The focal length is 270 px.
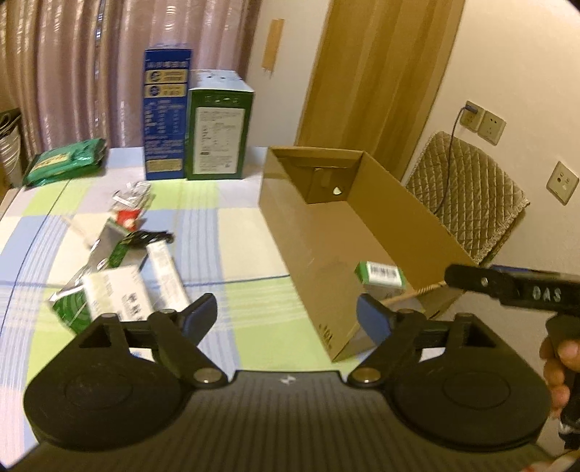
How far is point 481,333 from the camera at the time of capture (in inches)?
2.84

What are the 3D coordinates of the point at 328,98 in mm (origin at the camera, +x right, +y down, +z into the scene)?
(118, -386, 711)

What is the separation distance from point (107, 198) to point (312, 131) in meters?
0.59

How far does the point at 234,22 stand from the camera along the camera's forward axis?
104.8cm

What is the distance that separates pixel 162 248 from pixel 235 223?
0.525 feet

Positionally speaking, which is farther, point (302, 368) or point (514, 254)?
point (514, 254)

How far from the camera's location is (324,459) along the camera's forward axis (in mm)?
36

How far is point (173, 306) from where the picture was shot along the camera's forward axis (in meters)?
0.29

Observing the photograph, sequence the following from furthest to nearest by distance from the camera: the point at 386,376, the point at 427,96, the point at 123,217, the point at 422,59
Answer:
the point at 427,96 → the point at 422,59 → the point at 123,217 → the point at 386,376

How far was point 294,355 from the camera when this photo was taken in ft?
1.04

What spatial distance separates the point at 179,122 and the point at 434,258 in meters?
0.53

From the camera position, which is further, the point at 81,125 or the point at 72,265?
the point at 81,125

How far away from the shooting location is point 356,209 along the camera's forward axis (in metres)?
0.58

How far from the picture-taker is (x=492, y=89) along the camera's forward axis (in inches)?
22.99

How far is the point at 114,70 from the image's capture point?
1.01m

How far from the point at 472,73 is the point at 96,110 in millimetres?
1716

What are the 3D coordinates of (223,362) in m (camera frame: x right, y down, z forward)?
(-0.076, 0.156, 0.291)

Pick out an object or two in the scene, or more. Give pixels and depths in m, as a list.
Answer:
- green carton [216,134]: 0.506 m
- green bag [65,161]: 0.444 m
- white-and-green packet [108,297]: 0.245 m
- long white box [168,270]: 0.329 m
- checked table [236,225]: 0.481 m
- blue carton [165,116]: 0.451 m
